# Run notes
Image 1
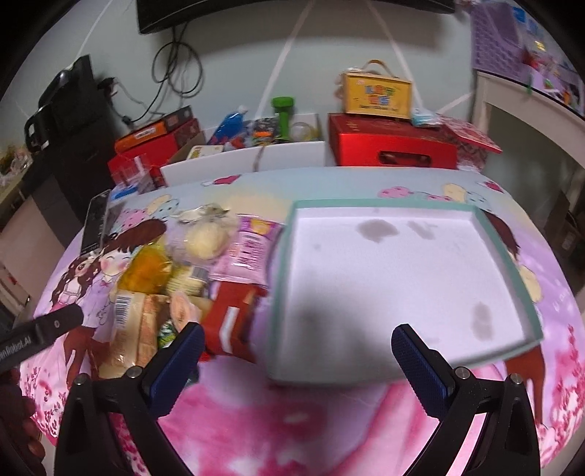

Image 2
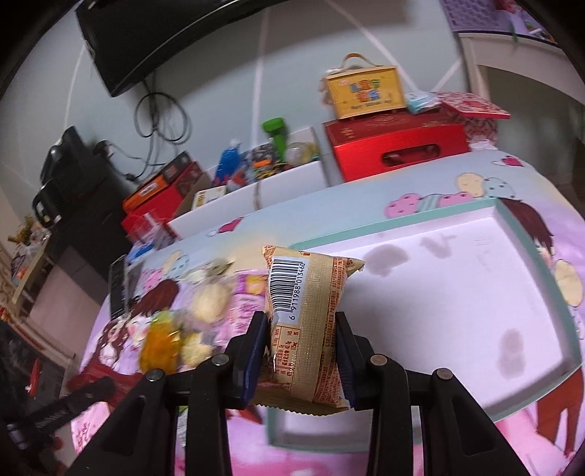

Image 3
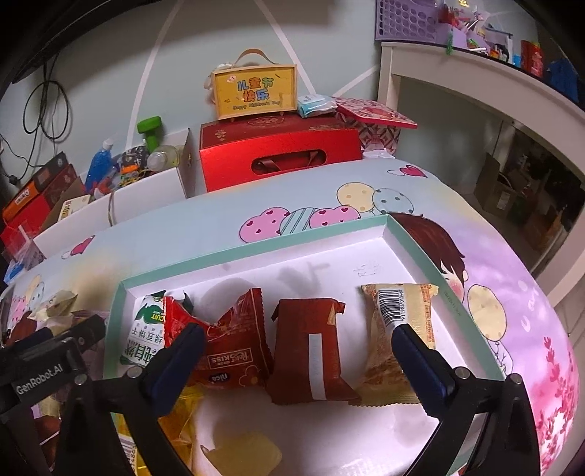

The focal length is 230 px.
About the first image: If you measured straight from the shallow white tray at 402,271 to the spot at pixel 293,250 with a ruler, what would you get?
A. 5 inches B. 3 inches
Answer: A
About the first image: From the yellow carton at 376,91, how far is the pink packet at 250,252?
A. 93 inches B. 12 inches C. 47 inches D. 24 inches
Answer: D
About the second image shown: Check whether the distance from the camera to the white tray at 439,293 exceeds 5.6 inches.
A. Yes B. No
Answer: A
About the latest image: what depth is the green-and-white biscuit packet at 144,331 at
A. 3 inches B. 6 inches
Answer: B
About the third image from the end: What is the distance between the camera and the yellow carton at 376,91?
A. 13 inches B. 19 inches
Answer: B
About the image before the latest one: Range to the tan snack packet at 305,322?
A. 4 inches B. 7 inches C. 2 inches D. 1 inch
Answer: A
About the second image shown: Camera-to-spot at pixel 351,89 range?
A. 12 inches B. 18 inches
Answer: B
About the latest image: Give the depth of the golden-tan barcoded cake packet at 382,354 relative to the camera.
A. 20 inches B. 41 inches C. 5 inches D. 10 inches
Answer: C
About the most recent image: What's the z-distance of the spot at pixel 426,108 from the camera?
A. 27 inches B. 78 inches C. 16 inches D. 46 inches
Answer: A
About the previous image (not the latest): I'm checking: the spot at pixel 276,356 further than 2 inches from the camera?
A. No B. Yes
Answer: B
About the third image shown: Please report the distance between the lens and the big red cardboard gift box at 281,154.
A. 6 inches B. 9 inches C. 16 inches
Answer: C
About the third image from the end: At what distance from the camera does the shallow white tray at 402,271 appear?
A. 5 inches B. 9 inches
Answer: B
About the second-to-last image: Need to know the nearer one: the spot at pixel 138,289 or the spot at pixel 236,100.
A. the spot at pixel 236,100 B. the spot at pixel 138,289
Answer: B
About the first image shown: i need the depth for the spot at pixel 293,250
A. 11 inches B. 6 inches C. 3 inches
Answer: A
